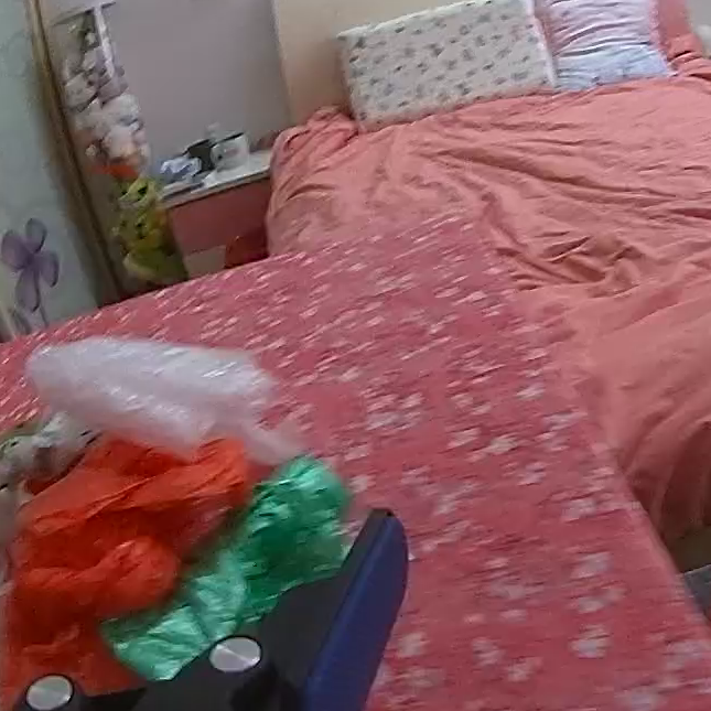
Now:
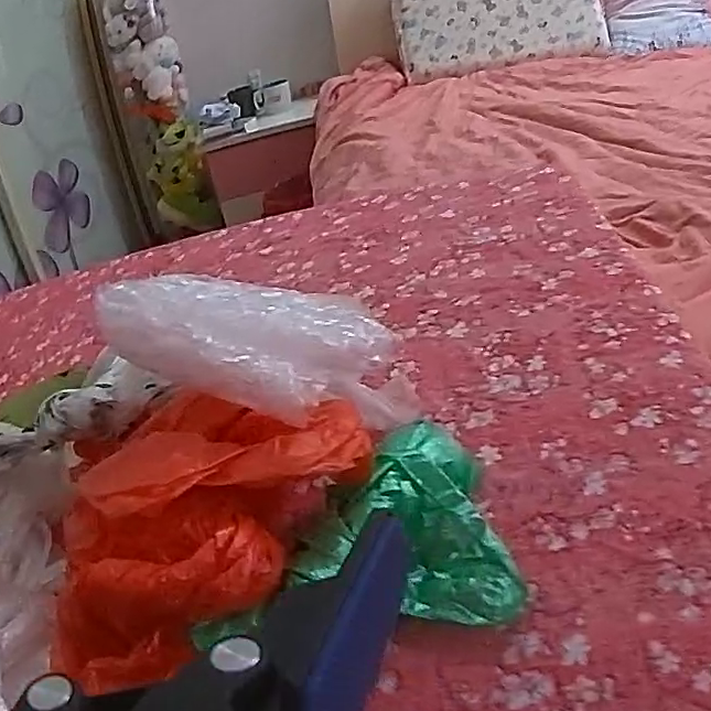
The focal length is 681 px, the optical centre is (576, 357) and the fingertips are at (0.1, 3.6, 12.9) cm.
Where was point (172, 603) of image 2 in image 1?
[83, 602]
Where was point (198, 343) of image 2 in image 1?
[106, 395]
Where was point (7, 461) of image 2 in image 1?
out of view
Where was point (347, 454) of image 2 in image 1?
[222, 482]
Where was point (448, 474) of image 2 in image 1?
[322, 499]
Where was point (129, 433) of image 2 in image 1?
[66, 473]
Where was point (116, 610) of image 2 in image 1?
[43, 608]
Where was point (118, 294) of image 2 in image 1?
[45, 356]
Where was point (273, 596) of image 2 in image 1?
[168, 599]
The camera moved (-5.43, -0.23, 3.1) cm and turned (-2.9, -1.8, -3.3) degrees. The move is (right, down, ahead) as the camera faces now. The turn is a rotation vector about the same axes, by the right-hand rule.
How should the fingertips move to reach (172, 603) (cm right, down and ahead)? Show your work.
Match in image 1: (83, 602)
Lens distortion: too large to triangulate
Depth ≈ 14.8 cm
Right of the camera ≈ -10.7 cm
Down from the camera ≈ 6.5 cm
Offset = (right, down, depth) - fingertips = (-10.7, 6.5, 14.8) - (0.1, 3.6, 12.9) = (-10.8, 2.9, 1.9) cm
Would closing now pinch that exact spot? no
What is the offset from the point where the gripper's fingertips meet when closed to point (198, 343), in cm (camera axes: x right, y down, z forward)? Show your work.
Match in image 1: (106, 395)
Lens distortion: too large to triangulate
Depth ≈ 18.3 cm
Right of the camera ≈ -11.4 cm
Down from the camera ≈ -0.4 cm
Offset = (right, down, depth) - fingertips = (-11.4, -0.4, 18.3) - (0.1, 3.6, 12.9) = (-11.5, -4.0, 5.4) cm
Would closing now pinch that exact spot? no
